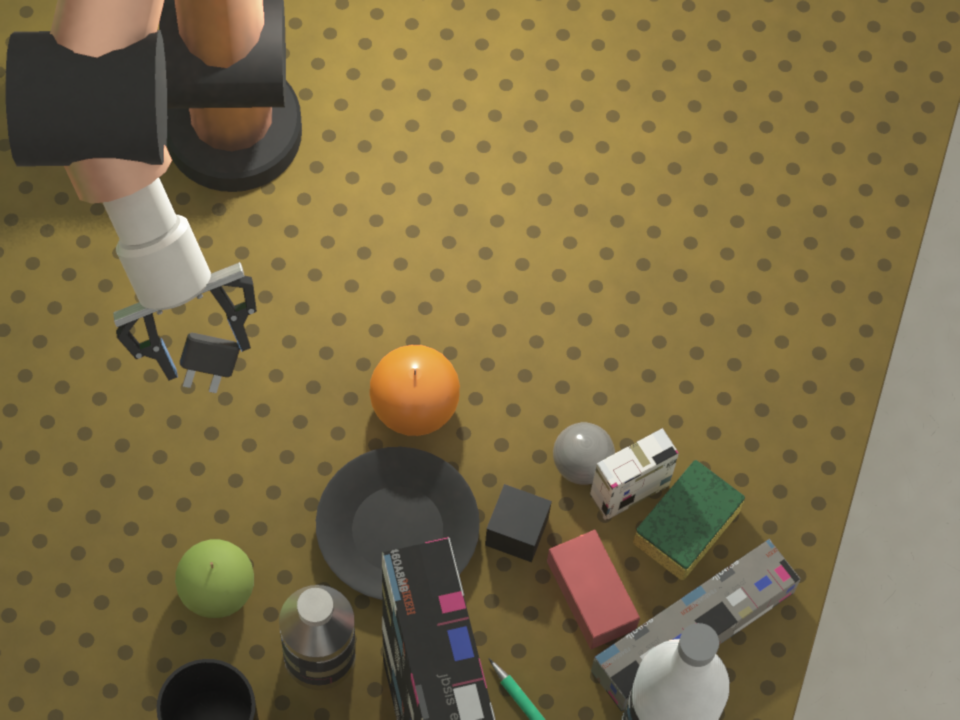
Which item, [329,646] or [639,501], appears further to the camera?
[639,501]

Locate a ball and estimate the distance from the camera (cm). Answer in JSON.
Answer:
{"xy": [581, 451], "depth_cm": 216.7}

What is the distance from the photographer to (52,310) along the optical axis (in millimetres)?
2266

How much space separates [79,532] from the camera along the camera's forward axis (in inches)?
85.71

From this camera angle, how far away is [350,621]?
6.701 feet

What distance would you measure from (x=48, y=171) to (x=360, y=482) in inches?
17.63

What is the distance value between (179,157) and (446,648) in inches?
26.54

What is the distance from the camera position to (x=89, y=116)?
5.841 ft

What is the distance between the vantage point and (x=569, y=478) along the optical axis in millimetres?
2184

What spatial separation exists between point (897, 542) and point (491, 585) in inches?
36.83

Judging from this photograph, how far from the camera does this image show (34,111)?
177.7 cm

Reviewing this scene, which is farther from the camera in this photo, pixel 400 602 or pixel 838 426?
pixel 838 426

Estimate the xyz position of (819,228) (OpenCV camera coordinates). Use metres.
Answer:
(0.330, -0.128, 2.330)

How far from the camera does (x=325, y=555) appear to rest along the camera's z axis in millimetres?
2154

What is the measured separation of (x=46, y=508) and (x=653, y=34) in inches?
30.30

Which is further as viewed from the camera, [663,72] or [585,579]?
[663,72]

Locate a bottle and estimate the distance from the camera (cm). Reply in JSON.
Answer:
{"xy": [680, 679], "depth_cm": 188.8}

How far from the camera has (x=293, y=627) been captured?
6.650ft

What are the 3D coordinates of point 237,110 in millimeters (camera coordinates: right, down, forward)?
(-226, -233, 2236)
